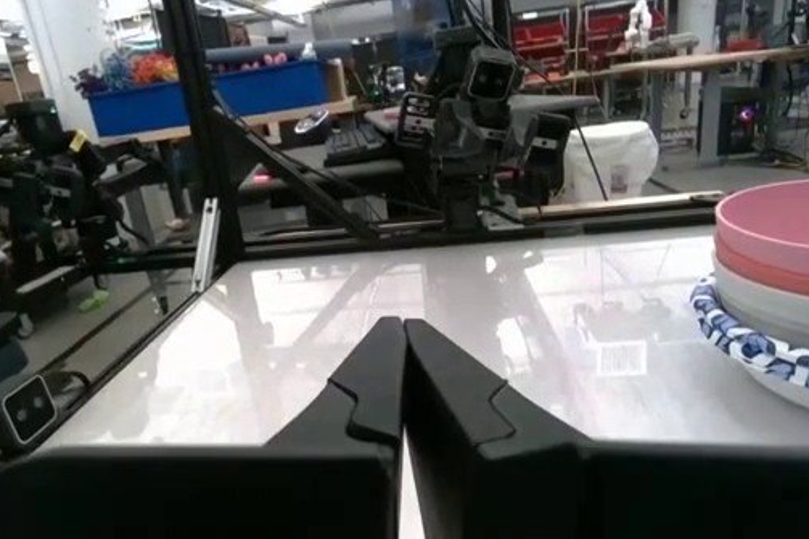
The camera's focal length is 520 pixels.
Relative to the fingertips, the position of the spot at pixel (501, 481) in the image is lower.
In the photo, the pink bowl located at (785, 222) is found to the right of the gripper.
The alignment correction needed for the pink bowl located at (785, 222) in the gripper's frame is 33.0 cm to the right and 6.2 cm down.
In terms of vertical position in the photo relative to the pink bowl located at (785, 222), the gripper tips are further down.
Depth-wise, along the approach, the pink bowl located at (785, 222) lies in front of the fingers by 29.1 cm.
